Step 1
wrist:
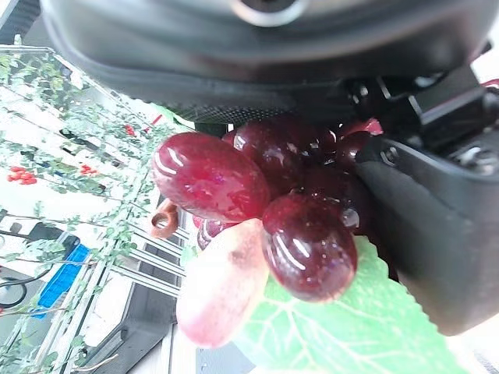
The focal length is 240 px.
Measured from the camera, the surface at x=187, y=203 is 7.1 cm away.
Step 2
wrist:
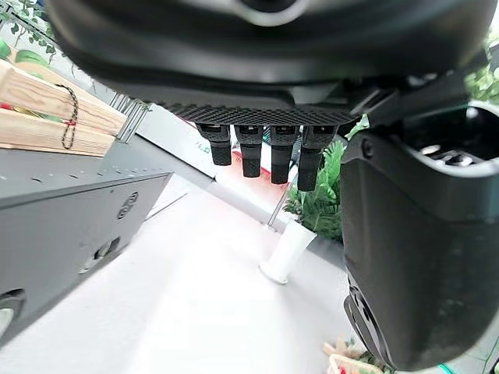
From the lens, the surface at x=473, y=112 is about 6.2 cm away.
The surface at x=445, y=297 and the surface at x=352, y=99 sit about 5.8 cm from each other.
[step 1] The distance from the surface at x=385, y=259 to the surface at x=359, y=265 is 1.0 cm.
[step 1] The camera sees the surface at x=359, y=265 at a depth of 7.8 cm.
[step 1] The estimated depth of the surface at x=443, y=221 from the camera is 6.1 cm.
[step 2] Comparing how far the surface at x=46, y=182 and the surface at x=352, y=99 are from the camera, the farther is the surface at x=46, y=182.
